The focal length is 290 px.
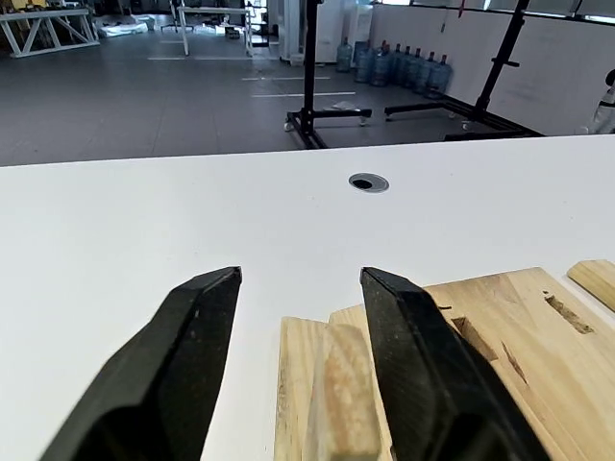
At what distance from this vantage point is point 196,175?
42.2 cm

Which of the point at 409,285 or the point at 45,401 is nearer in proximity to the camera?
the point at 409,285

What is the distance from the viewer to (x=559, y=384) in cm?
18.2

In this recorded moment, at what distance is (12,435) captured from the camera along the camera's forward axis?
168 millimetres

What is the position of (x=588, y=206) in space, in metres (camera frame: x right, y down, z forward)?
(0.390, -0.064, 0.403)

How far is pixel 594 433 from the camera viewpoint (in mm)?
160

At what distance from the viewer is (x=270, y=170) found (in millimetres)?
445

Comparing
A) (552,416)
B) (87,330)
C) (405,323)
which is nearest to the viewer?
(405,323)

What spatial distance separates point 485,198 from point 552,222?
0.081 m

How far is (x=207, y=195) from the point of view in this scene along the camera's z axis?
382 mm

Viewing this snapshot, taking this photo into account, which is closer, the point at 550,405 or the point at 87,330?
the point at 550,405

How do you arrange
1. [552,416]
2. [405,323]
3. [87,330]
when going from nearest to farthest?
[405,323] → [552,416] → [87,330]

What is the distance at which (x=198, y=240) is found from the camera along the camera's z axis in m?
0.314

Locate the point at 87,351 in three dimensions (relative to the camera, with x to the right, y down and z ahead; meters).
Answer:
(-0.160, 0.073, 0.213)

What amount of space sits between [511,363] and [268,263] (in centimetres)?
20.9

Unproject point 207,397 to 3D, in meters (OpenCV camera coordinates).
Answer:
(-0.024, 0.035, 0.071)

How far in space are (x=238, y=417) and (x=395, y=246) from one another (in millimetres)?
224

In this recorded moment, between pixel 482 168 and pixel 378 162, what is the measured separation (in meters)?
0.172

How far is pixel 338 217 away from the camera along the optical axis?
358 mm

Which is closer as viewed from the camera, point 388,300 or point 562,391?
point 388,300

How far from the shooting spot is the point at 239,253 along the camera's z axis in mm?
301

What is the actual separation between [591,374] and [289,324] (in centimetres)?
20.3

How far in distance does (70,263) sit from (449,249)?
0.384m
